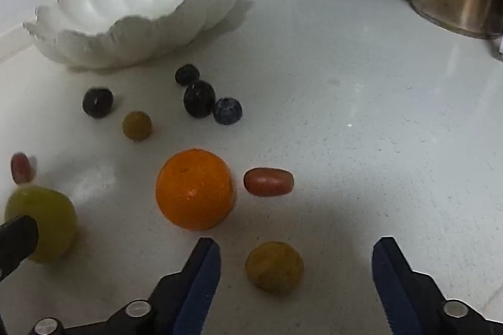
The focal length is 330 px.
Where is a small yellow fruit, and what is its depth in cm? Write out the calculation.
Location: (274, 267)
Endpoints: (249, 254), (300, 280)
Size in the image = √((300 − 249)² + (280 − 254)²) = 57 px
Physical size ≈ 2.8 cm
Distance from the camera = focal length × physical size / size in the image = 330 × 2.8 / 57 = 16.2 cm
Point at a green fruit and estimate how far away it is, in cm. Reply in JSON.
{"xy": [52, 210], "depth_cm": 14.7}
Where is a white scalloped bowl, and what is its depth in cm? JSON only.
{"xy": [127, 17], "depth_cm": 23.7}
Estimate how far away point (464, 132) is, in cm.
25.1
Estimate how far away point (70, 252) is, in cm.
16.7
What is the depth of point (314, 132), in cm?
24.7
